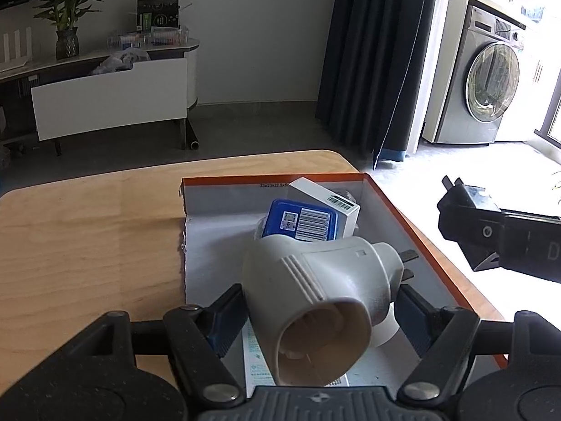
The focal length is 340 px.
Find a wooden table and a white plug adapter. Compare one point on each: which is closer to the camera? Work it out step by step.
Wooden table: at (73, 230), depth ≈ 32.1 cm
White plug adapter: at (320, 295), depth ≈ 10.4 cm
Comparison: 10.4 < 32.1
Closer to the camera: white plug adapter
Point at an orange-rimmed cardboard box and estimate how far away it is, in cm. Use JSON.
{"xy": [426, 267], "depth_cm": 30.9}
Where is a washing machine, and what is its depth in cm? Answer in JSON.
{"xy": [488, 93], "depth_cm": 164.5}
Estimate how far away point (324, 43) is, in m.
1.592
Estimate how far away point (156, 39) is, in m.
1.104
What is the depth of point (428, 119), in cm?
172.2
